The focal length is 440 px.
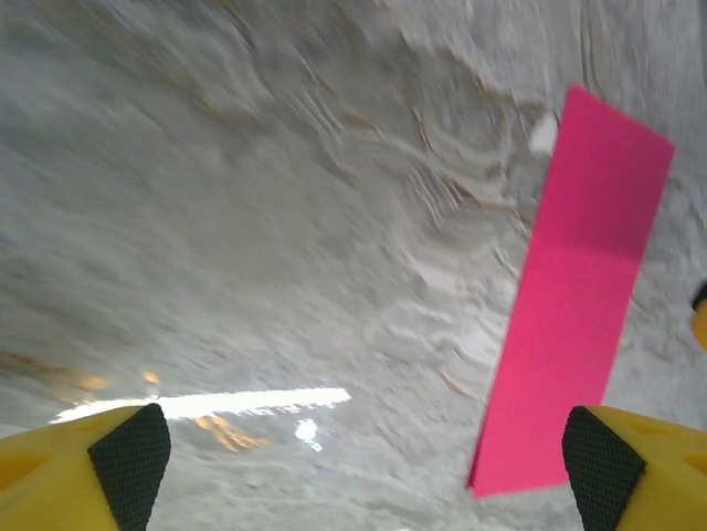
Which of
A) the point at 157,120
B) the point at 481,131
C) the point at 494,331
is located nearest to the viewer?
the point at 157,120

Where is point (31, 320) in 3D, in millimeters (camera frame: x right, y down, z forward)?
(-78, 13, 102)

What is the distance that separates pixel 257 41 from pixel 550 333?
0.182m

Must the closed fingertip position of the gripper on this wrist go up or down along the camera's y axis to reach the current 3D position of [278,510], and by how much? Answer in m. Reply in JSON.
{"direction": "down", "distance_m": 0.050}

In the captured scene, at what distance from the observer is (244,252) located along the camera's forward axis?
12.6cm

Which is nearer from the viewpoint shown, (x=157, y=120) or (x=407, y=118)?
(x=157, y=120)

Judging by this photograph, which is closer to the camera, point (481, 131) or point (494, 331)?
point (481, 131)

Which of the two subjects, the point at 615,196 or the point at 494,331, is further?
the point at 615,196

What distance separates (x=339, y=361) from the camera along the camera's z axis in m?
0.151

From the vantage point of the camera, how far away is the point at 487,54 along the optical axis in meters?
0.158

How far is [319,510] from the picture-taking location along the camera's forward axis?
160 mm

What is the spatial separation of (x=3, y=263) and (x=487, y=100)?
15.7 cm

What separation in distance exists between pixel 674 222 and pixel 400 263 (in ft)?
0.668

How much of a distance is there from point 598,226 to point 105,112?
214 mm

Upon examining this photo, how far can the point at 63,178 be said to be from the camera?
0.328 ft

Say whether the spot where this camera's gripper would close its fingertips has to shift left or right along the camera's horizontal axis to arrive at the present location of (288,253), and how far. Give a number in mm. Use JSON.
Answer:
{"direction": "left", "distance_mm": 23}

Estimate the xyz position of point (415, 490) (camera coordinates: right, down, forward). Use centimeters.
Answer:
(2.4, 9.6, 18.5)

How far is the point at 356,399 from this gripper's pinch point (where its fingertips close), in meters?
0.067

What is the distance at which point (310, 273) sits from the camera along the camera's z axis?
0.138 m

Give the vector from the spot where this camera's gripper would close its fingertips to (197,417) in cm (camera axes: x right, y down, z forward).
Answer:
(-4.9, 1.0, 3.5)

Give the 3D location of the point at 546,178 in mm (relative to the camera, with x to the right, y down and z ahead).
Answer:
(82, -38, 189)

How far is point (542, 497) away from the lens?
0.241m

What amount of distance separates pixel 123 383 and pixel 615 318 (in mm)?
245

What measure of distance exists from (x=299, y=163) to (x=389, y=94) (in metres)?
0.039

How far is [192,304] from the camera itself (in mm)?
121

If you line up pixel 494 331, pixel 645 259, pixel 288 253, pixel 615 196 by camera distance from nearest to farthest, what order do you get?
pixel 288 253
pixel 494 331
pixel 615 196
pixel 645 259

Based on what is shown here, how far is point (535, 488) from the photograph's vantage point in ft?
0.771
